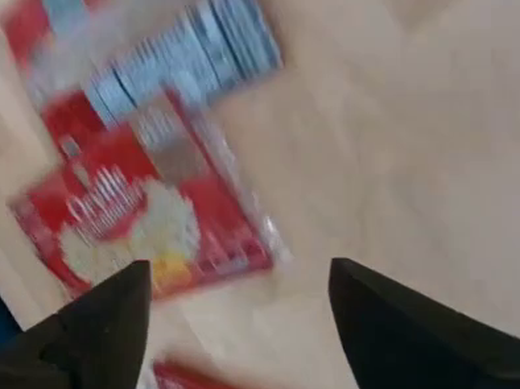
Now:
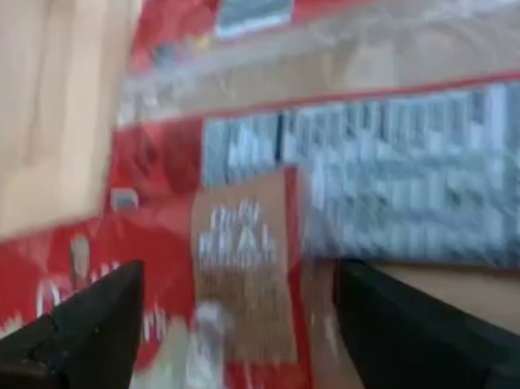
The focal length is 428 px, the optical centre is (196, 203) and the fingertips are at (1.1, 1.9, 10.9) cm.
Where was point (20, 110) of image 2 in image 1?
out of view
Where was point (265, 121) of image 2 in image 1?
[108, 73]
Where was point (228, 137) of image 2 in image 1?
[97, 89]
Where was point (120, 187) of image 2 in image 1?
[63, 139]
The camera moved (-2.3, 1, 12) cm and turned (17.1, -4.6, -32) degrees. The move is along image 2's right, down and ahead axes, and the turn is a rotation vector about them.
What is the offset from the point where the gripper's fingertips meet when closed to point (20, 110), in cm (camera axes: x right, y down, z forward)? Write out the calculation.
Same point in image 1: out of view, so can't triangulate
Depth ≈ 23.2 cm
Right of the camera = (x - centre x) × depth / focal length = (20 - 196) × 23.2 / 428 = -9.5 cm
Down from the camera = (y - centre y) × depth / focal length = (110 - 203) × 23.2 / 428 = -5.0 cm
From the fingertips = (right, down, depth) - fingertips = (-9.5, -5.0, 23.2) - (1.1, 1.9, 10.9) = (-10.6, -6.9, 12.3) cm
Between the fingers? no
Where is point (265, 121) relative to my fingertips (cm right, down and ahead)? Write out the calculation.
Same point in image 1: (108, 73)
Lens distortion: small
Corrected for the turn = (108, 73) rotated by (-17.1, 4.6, 32) degrees = (189, 183)
Parallax in x = 189 - 265 = -76 px
Pixels from centre = 189 - 196 = -7 px
Depth = (focal length × move right - pixels from centre × move ahead) / parallax = (428 × (-2.3) - (-7) × 12) / (-76) = (-984.4 - (-84)) / (-76) = -900.4 / (-76) = 11.8 cm
Right of the camera = (x - centre x) × depth / focal length = (265 - 196) × 11.8 / 428 = 1.9 cm
Down from the camera = (y - centre y) × depth / focal length = (121 - 203) × 11.8 / 428 = -2.3 cm
From the fingertips = (right, down, depth) - fingertips = (1.9, -2.3, 11.8) - (1.1, 1.9, 10.9) = (0.8, -4.2, 0.9) cm
Between the fingers? no
